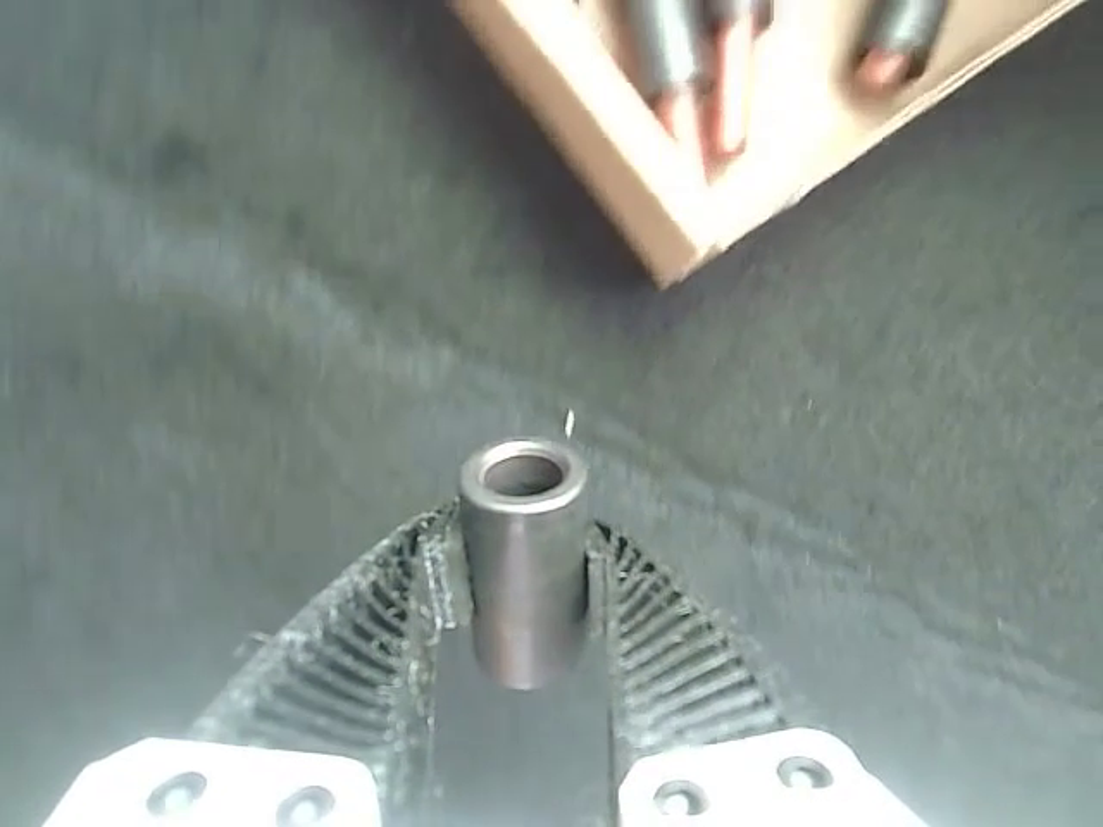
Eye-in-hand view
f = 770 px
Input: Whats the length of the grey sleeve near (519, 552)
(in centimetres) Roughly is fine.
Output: 4
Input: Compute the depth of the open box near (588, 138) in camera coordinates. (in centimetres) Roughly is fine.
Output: 17
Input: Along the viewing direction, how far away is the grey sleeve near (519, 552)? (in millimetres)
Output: 115
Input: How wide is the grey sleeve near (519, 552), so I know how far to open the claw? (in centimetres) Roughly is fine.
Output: 2
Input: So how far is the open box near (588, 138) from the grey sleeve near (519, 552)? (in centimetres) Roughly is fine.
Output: 10
